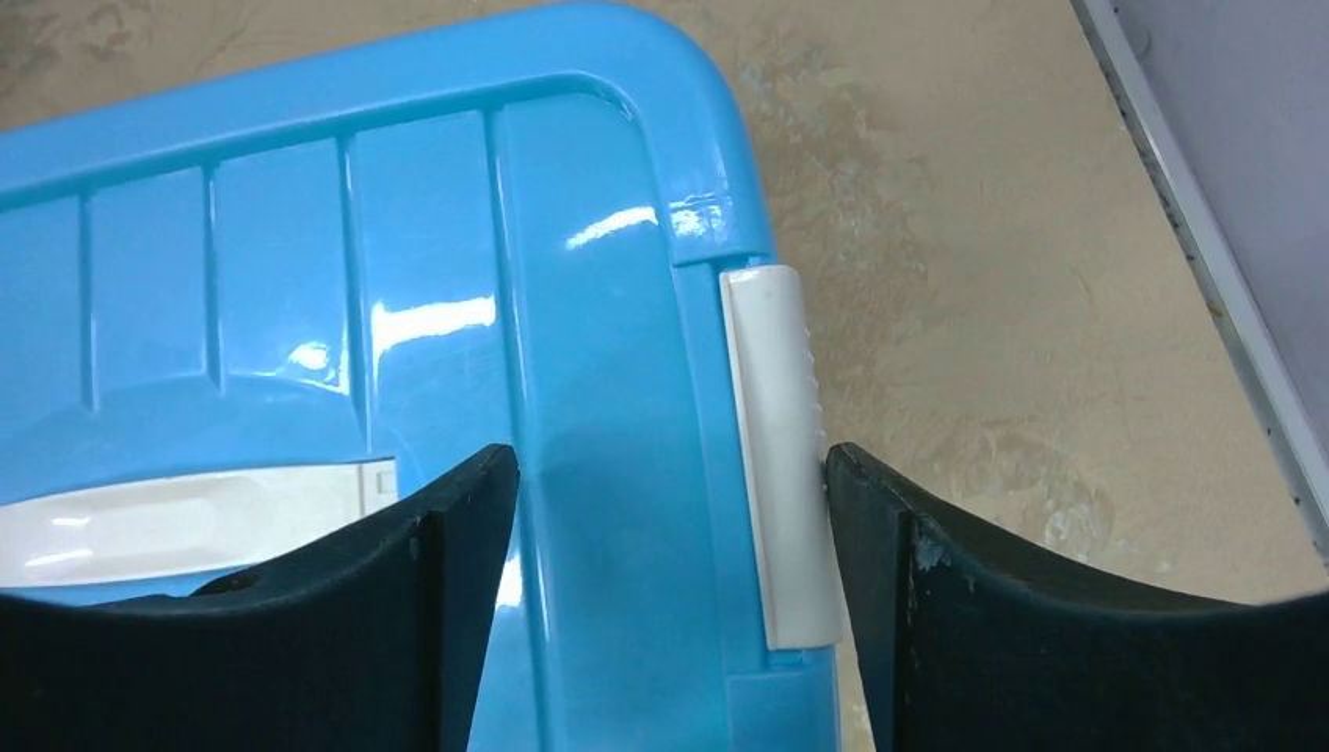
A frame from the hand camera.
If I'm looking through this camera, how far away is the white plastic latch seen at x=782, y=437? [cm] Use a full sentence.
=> In this image, the depth of the white plastic latch seen at x=782, y=437 is roughly 14.3 cm.
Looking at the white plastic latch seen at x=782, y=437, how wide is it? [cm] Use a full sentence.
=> The white plastic latch seen at x=782, y=437 measures 1.7 cm across.
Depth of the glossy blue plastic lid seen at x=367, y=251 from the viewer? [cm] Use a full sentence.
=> The camera sees the glossy blue plastic lid seen at x=367, y=251 at a depth of 16.9 cm.
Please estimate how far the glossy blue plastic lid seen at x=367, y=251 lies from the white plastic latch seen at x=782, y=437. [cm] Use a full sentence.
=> A string stretched from the glossy blue plastic lid seen at x=367, y=251 to the white plastic latch seen at x=782, y=437 would measure 11.3 cm.
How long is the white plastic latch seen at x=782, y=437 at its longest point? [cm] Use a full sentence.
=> End to end, the white plastic latch seen at x=782, y=437 spans about 8.0 cm.
